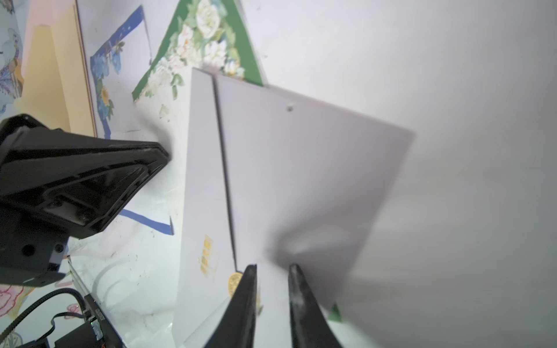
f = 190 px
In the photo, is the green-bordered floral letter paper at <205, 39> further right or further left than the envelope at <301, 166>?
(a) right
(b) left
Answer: b
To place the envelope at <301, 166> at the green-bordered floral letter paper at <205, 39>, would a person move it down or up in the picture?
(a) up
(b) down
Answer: a
